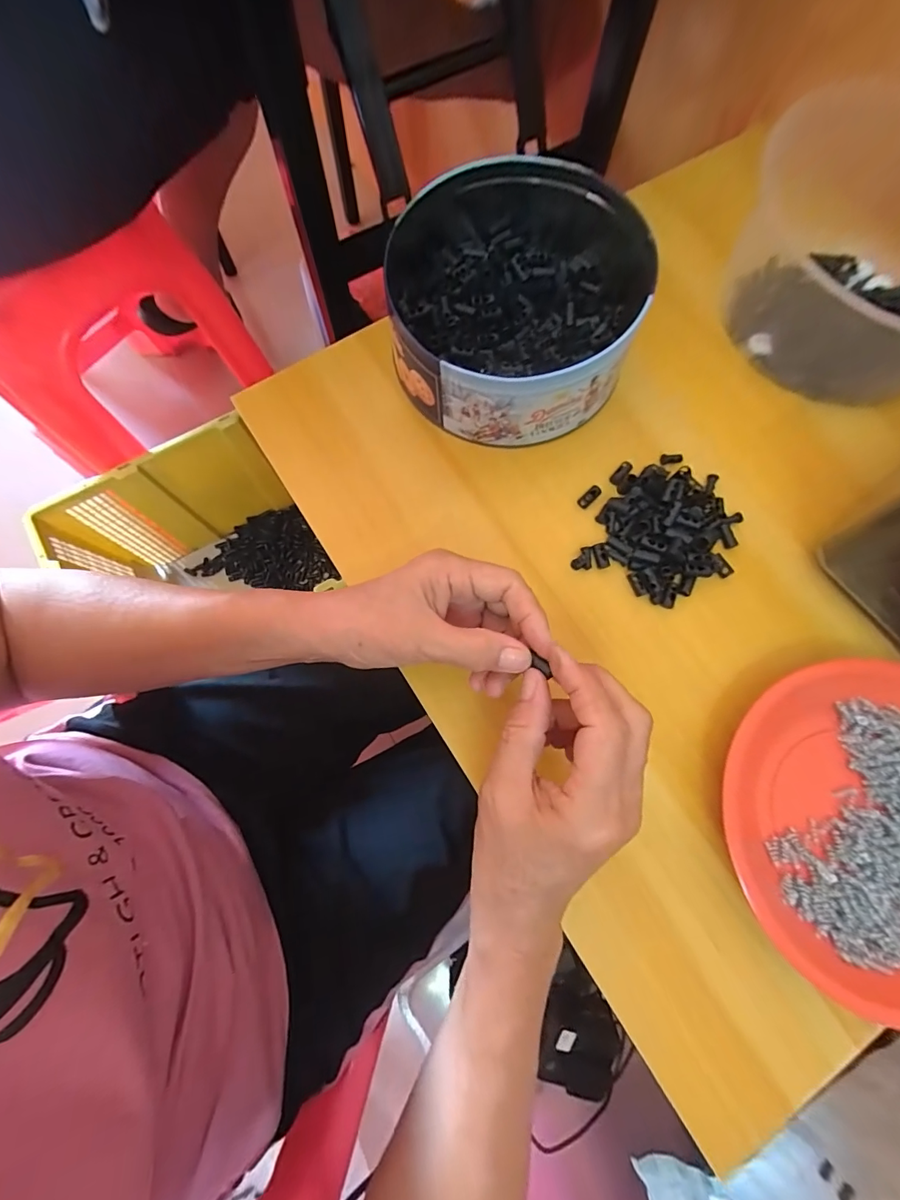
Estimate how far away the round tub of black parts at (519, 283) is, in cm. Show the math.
Endpoints: (519, 154), (519, 447)
Actual size ≈ 22.0 cm
Size in the image = 447 - 154 = 293 px
Focal length ≈ 430 px
Distance = focal length · actual size / size in the image = 430 · 22.0 / 293 = 32.3 cm
